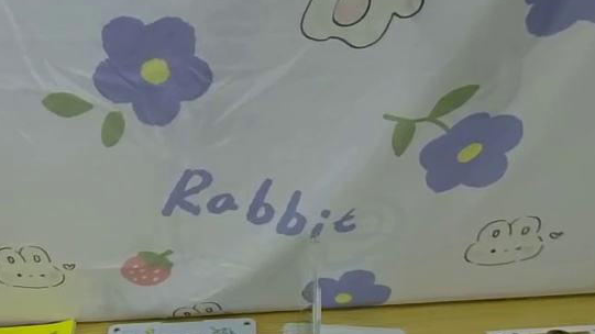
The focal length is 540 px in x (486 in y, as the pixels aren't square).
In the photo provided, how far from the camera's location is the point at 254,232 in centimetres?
66.7

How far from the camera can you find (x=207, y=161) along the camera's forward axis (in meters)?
0.602

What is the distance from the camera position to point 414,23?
1.802 feet

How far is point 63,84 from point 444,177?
42.8cm

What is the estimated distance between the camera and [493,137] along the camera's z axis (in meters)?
0.631

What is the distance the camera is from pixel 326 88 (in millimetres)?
574

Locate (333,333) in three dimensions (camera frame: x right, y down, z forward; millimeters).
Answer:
(48, 250, 725)

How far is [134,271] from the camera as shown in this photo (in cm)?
68.0

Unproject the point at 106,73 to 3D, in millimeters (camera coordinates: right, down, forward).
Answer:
(-184, -101, 514)

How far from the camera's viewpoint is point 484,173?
65.4 centimetres

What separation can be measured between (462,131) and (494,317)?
12.81 inches

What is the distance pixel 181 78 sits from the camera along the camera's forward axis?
0.528 metres

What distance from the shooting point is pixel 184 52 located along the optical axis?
0.516 m

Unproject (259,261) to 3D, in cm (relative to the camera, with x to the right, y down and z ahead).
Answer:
(-5.0, 13.7, 69.8)
